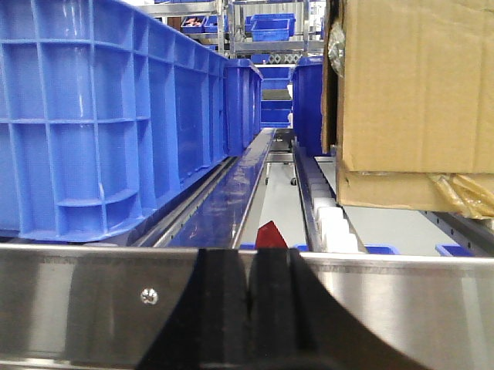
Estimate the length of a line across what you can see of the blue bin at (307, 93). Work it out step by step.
True size ≈ 16.4 cm
Opposite edges: (307, 57), (308, 154)
Apparent size = √((308 − 307)² + (154 − 57)²) = 97 px
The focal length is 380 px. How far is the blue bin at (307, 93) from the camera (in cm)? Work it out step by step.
Depth = focal length × true size / apparent size = 380 × 16.4 / 97 = 64.2 cm
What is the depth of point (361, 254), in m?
0.192
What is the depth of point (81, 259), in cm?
19.9
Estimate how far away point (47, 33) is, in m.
0.231
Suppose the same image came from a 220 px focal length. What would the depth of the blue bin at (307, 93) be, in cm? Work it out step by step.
Depth = focal length × true size / apparent size = 220 × 16.4 / 97 = 37.2 cm
